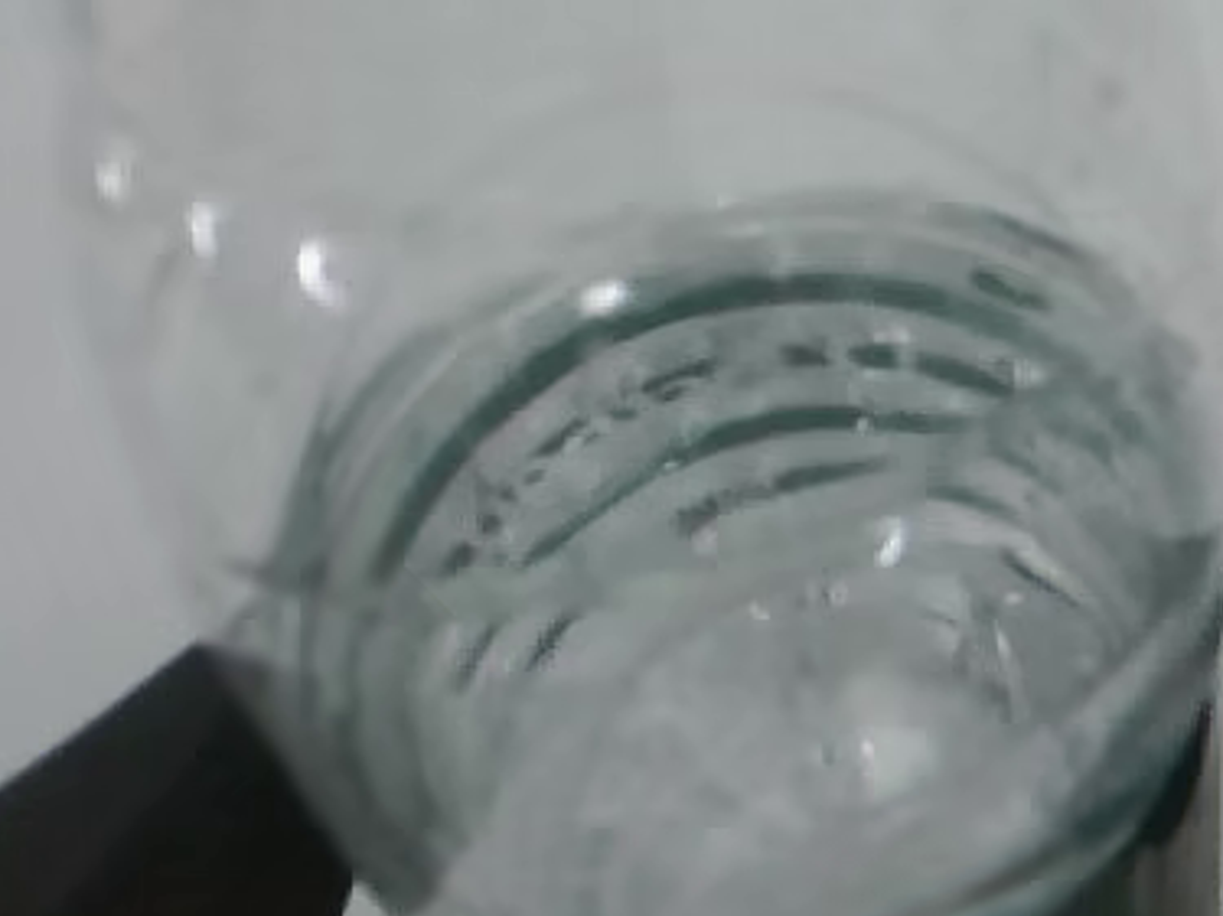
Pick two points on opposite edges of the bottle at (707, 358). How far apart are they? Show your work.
Physical size: about 18.0 cm
Edges: (109, 358), (1221, 358)
Size in pixels = 1221 - 109 = 1112 px
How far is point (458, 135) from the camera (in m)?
0.318
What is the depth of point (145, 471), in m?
0.241
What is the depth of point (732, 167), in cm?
29.7
